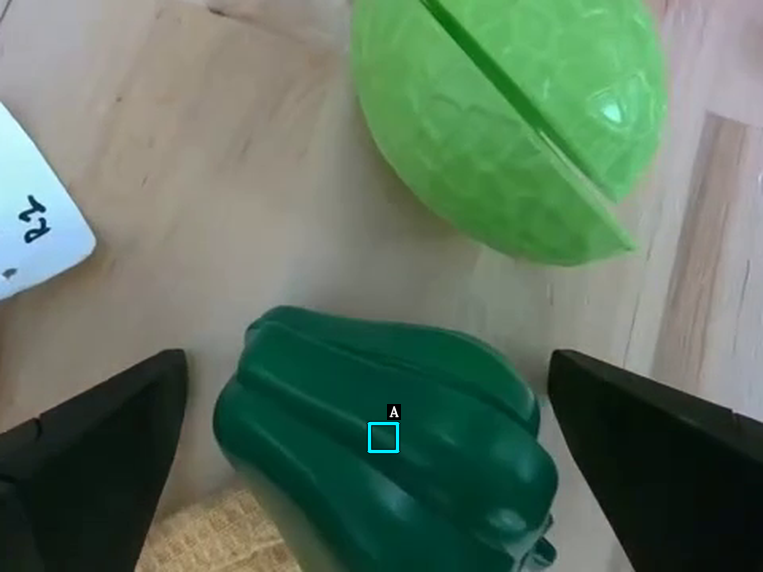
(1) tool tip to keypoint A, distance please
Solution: 34 mm
